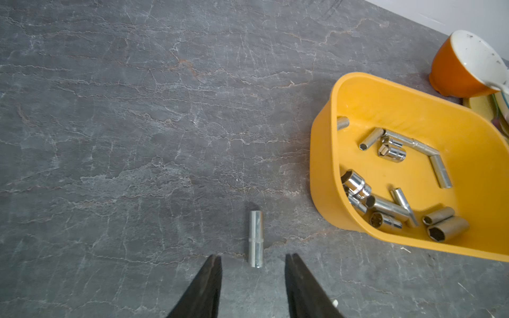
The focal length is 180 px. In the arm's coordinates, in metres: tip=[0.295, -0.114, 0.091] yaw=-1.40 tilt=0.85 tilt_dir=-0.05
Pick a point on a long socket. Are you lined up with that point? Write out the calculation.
Long socket: pixel (255, 237)
Spot straight below the gripper: (231, 247)
Gap right in the image ≈ 0.022 m
Gap up in the image ≈ 0.009 m
Image right, in the arm's axes = (cos(yaw), sin(yaw)) = (cos(-1.40), sin(-1.40)) = (0.170, -0.985)
Image up, in the arm's axes = (-sin(yaw), cos(yaw)) = (0.985, 0.170)
Move = gap right * image right + gap up * image up = 0.022 * (0.170, -0.985) + 0.009 * (0.985, 0.170) = (0.013, -0.020) m
Goal = tip + move = (0.295, -0.114) + (0.013, -0.020) = (0.308, -0.134) m
Distance to move = sqrt(0.013^2 + (-0.020)^2) = 0.024 m
Lined up (within 0.02 m)? 0.024 >= 0.02, so no
